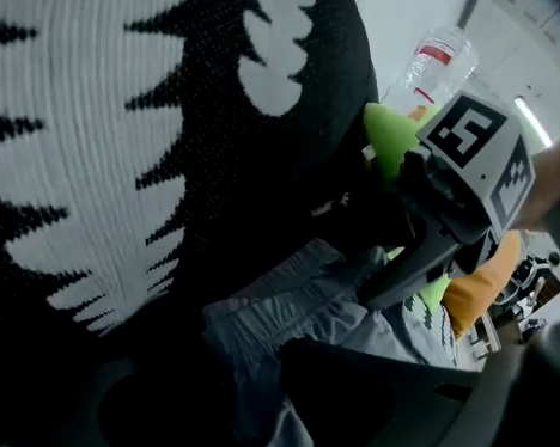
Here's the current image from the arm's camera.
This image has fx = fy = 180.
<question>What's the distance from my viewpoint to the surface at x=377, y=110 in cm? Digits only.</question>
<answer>26.8</answer>
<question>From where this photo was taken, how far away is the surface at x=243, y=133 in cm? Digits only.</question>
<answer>6.8</answer>
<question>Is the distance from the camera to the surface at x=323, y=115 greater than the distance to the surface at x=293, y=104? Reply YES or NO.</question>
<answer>YES</answer>
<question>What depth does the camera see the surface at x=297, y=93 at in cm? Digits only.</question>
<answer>8.6</answer>
